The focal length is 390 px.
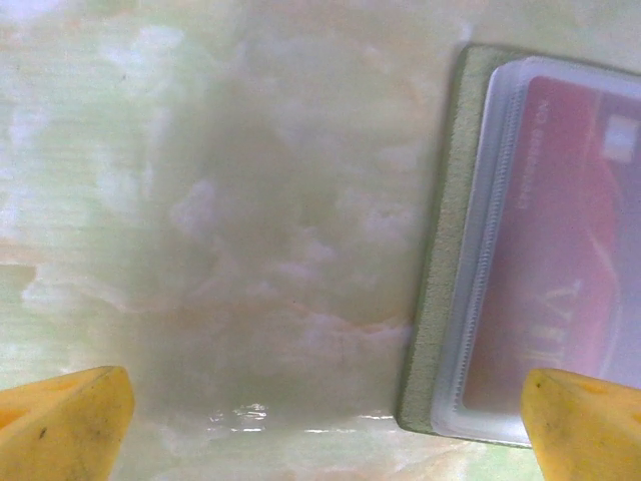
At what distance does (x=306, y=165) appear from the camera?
0.334 ft

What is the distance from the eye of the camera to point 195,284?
101 millimetres

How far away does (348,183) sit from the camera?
0.104 meters

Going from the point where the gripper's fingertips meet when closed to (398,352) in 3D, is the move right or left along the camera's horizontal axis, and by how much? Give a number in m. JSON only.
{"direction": "right", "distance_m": 0.020}

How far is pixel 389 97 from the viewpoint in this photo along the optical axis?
0.338 ft

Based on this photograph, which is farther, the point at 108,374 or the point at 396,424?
the point at 396,424

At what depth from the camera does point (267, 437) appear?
0.350ft

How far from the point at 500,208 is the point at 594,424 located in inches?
1.94

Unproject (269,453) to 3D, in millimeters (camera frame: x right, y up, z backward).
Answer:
(-14, -58, -107)

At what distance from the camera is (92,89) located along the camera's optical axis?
3.70 inches

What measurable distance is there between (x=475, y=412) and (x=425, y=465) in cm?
2.4

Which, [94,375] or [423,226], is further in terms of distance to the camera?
[423,226]

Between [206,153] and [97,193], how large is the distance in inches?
1.12

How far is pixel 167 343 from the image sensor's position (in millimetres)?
101

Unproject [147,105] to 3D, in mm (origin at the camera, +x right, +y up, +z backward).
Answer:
(-42, 33, -96)

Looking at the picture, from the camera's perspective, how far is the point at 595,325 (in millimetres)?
102

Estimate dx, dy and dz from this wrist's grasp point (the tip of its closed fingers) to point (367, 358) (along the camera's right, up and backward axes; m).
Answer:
(0.012, -0.003, -0.013)

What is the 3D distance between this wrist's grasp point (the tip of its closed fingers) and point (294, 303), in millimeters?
18

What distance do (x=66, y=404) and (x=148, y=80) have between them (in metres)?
0.074

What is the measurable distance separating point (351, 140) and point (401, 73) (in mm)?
22

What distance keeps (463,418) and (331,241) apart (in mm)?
60

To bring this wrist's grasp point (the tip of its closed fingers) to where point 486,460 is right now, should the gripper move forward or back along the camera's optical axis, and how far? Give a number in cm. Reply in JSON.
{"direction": "forward", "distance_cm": 2.0}

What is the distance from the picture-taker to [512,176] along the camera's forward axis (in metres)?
0.097

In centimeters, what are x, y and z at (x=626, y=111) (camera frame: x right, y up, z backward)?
(7.8, 3.3, -10.0)
